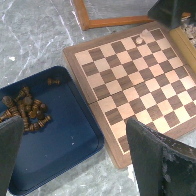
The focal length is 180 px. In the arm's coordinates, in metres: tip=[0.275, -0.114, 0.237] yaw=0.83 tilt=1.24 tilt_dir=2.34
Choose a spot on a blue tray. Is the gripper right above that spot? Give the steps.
Blue tray: at (71, 139)
Going straight down, the gripper lands at: (59, 145)
Error right in the image ≈ 0.025 m
Error up in the image ≈ 0.012 m
Image right, in the arm's axes = (cos(yaw), sin(yaw)) = (cos(0.83), sin(0.83)) = (0.675, 0.738)
Image up, in the arm's axes = (-sin(yaw), cos(yaw)) = (-0.738, 0.675)
Move = error right × image right + error up × image up = 0.025 × (0.675, 0.738) + 0.012 × (-0.738, 0.675) = (0.008, 0.027) m
Goal = tip + move = (0.275, -0.114) + (0.008, 0.027) = (0.283, -0.087) m
Distance to move = √(0.008² + 0.027²) = 0.028 m
Lined up (within 0.02 m)? 0.028 ≥ 0.02, so no
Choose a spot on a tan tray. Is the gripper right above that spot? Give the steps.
Tan tray: at (192, 57)
Going straight down, the gripper lands at: (59, 145)
Error right in the image ≈ 0.316 m
Error up in the image ≈ 0.213 m
Image right, in the arm's axes = (cos(yaw), sin(yaw)) = (cos(0.83), sin(0.83)) = (0.675, 0.738)
Image up, in the arm's axes = (-sin(yaw), cos(yaw)) = (-0.738, 0.675)
Move = error right × image right + error up × image up = 0.316 × (0.675, 0.738) + 0.213 × (-0.738, 0.675) = (0.056, 0.377) m
Goal = tip + move = (0.275, -0.114) + (0.056, 0.377) = (0.331, 0.263) m
Distance to move = √(0.056² + 0.377²) = 0.381 m
Lined up (within 0.02 m)? 0.381 ≥ 0.02, so no
